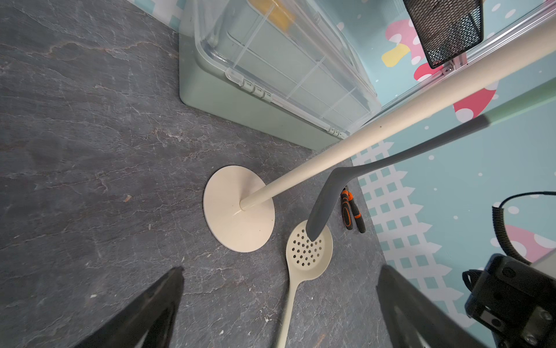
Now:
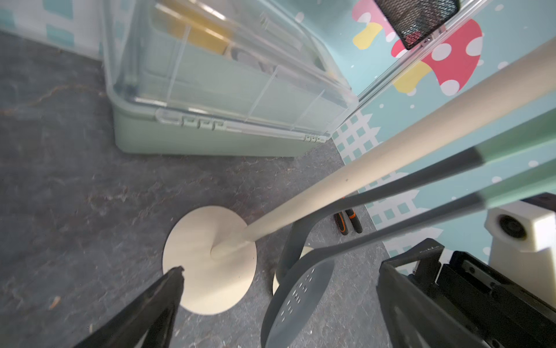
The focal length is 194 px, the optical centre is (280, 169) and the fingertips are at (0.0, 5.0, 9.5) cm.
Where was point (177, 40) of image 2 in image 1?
[260, 14]
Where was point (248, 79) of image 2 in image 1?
[299, 61]
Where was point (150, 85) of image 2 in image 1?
[227, 47]
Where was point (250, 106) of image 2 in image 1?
[294, 87]
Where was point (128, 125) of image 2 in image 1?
[199, 77]
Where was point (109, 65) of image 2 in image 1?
[199, 25]
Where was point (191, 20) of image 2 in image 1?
[274, 0]
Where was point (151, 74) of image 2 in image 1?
[232, 39]
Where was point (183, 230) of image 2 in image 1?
[220, 179]
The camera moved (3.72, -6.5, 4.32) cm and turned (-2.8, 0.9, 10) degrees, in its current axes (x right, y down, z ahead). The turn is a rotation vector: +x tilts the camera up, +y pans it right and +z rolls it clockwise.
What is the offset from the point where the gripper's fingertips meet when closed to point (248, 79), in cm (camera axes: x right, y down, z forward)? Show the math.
In image 1: (299, 61)
Lens distortion: small, but non-square pixels can throw off triangulation
Depth ≈ 24.6 cm
Right of the camera ≈ -4.1 cm
Down from the camera ≈ -10.7 cm
Offset = (right, down, depth) - fingertips = (-4.1, -10.7, 24.6) - (0.0, 5.0, 9.5) = (-4.1, -15.7, 15.1) cm
Is that point where the fingertips would close? no
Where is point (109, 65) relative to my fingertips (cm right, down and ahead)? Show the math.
In image 1: (199, 25)
Lens distortion: small
Without the rotation = (199, 25) rotated by (2.8, -0.9, -10) degrees = (167, 26)
Parallax in x = 167 - 109 = 58 px
Pixels from centre = 167 - 280 = -113 px
Depth = (focal length * move right - pixels from centre * move ahead) / parallax = (194 * 3.72 - (-113) * 4.32) / 58 = (721.68 - (-488.16)) / 58 = 1209.84 / 58 = 20.9 cm
Right of the camera ≈ -18.4 cm
Down from the camera ≈ -10.5 cm
Offset = (right, down, depth) - fingertips = (-18.4, -10.5, 20.9) - (0.0, 5.0, 9.5) = (-18.4, -15.5, 11.4) cm
Is that point where the fingertips would close? no
